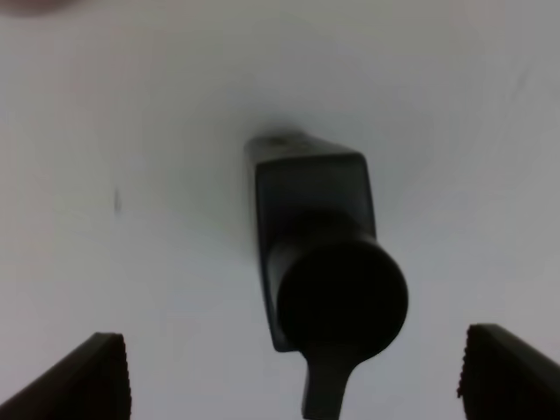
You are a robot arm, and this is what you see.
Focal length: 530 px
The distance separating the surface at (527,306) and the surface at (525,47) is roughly 5 inches.
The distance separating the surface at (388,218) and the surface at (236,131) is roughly 3 inches.
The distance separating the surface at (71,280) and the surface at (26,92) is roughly 3 inches.
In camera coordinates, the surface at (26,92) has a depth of 9 inches.
